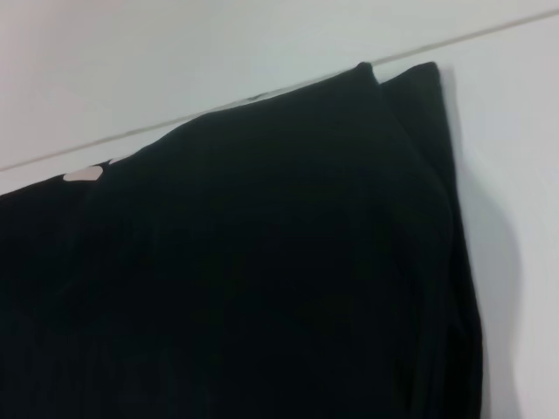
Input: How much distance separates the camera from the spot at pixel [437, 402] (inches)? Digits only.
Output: 8.5
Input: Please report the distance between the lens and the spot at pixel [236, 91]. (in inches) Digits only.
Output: 15.1
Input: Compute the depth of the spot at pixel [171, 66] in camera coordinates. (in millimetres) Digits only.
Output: 444
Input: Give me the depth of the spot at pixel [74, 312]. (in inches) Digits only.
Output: 12.5
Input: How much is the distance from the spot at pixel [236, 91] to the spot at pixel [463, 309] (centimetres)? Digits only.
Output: 23.0
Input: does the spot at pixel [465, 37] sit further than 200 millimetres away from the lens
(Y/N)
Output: Y
